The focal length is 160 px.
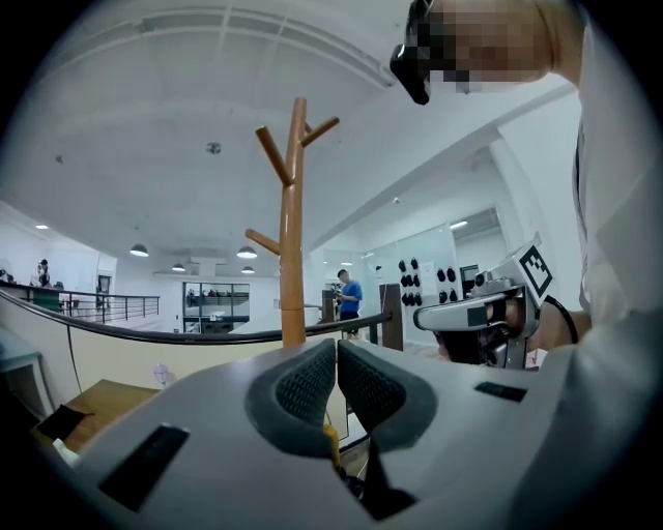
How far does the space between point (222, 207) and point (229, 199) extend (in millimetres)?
425

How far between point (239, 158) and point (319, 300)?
3322 mm

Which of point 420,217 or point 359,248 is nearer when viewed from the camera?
point 420,217

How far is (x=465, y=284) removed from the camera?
446.0 cm

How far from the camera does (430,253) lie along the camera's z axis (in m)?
2.932

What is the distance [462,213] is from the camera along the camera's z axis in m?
2.325

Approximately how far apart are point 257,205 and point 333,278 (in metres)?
2.848

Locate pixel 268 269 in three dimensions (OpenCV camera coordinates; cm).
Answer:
(-271.5, 27.1, 636.9)

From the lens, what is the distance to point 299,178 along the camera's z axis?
240 millimetres

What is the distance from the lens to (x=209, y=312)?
541.1cm

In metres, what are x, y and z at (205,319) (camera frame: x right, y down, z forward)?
(-5.296, 2.345, 5.268)

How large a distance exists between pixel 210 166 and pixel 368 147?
9.289 feet

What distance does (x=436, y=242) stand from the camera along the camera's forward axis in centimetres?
280.7

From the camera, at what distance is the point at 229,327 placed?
562.8cm

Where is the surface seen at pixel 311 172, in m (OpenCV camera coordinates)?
(-0.442, -1.883, 2.950)

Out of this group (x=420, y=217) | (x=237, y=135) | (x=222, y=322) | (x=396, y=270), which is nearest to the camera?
(x=237, y=135)

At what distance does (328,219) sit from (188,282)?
21.649ft

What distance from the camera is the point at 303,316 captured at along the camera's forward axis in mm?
205

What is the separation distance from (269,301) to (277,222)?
11.920ft

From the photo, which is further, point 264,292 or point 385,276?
point 264,292

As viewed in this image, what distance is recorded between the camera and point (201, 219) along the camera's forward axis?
369.6 centimetres

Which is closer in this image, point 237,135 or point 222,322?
point 237,135

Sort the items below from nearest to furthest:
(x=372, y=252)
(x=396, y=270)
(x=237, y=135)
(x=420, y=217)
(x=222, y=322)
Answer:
(x=237, y=135) < (x=420, y=217) < (x=396, y=270) < (x=372, y=252) < (x=222, y=322)
